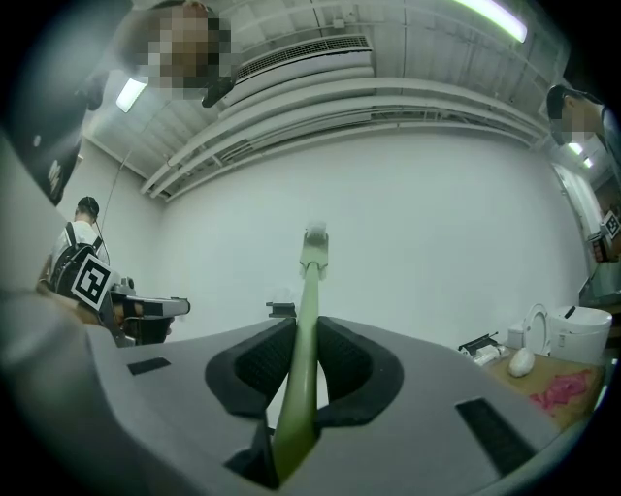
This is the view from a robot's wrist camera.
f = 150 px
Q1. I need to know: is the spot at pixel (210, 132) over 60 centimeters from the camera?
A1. Yes

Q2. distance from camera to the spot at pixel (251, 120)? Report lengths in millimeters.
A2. It's about 1140 millimeters away.

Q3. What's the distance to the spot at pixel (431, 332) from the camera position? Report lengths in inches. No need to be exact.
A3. Looks like 28 inches.

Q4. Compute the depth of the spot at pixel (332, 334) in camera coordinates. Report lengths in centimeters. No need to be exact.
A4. That's 8 centimeters.

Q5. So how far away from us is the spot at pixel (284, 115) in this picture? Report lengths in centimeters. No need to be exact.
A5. Its depth is about 107 centimeters.

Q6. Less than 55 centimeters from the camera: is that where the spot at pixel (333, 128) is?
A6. No

